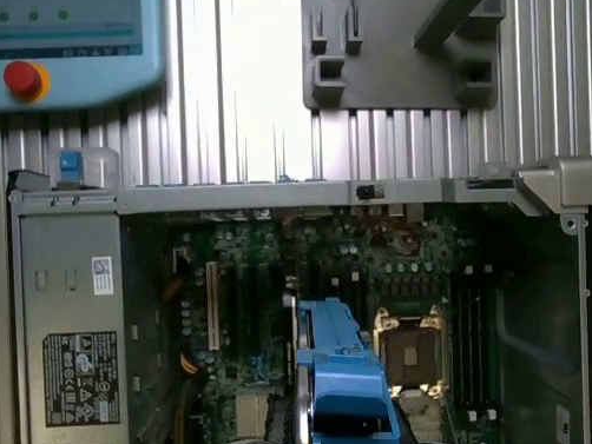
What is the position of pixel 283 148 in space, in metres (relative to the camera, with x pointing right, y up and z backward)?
(-0.013, 0.076, -0.488)

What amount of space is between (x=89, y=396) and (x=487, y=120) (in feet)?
1.50

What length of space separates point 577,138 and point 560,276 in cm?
22.7

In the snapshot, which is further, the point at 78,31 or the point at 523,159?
the point at 523,159

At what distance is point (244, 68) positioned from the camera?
0.49m

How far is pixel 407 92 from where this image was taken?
49.2cm

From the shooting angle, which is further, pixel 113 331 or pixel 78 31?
pixel 78 31

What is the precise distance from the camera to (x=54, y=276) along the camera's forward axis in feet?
1.02

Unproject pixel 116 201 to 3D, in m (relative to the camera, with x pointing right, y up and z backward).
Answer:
(-0.121, 0.013, -0.313)

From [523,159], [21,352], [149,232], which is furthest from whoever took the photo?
[523,159]

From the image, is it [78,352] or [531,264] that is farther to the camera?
[531,264]

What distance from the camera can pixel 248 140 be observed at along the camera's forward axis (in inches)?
19.15

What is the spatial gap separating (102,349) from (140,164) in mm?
223

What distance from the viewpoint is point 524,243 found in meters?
0.42

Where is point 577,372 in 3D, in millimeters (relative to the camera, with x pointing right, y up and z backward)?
(209, -112, -337)

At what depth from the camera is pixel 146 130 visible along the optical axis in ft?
1.58

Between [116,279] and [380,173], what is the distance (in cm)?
29.2

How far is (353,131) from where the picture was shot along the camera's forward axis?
49.4 cm

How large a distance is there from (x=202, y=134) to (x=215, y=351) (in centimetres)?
22.2

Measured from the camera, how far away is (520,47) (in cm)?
50.6

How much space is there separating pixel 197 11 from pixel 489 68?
30.3 centimetres

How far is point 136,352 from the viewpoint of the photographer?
0.34m

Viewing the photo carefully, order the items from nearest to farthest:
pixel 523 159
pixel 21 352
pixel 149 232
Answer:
pixel 21 352
pixel 149 232
pixel 523 159
